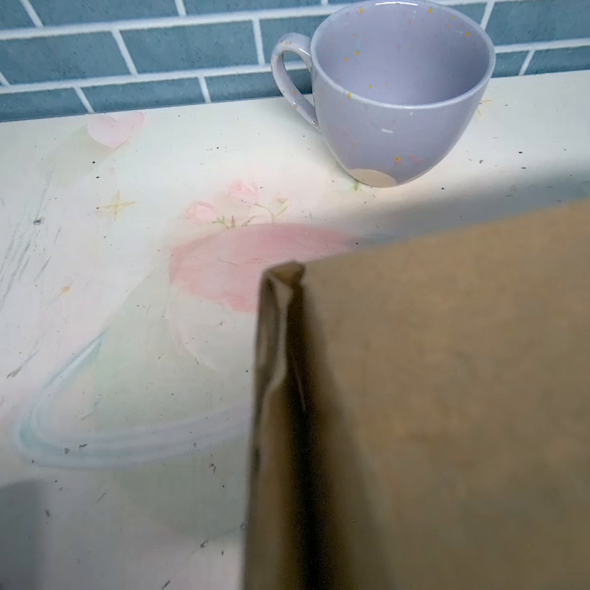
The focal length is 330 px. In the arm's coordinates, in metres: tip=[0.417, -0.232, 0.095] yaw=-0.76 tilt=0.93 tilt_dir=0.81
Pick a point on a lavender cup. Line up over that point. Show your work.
Lavender cup: at (395, 92)
Going straight down, the gripper lands at: (313, 509)
Error right in the image ≈ 0.069 m
Error up in the image ≈ 0.288 m
Image right, in the arm's axes = (cos(yaw), sin(yaw)) = (cos(-0.76), sin(-0.76)) = (0.725, -0.689)
Image up, in the arm's axes = (-sin(yaw), cos(yaw)) = (0.689, 0.725)
Move = error right × image right + error up × image up = 0.069 × (0.725, -0.689) + 0.288 × (0.689, 0.725) = (0.248, 0.161) m
Target = tip + move = (0.417, -0.232) + (0.248, 0.161) = (0.665, -0.071) m
Distance to move = √(0.248² + 0.161²) = 0.296 m
Lined up before moving (within 0.02 m)? 0.296 ≥ 0.02, so no
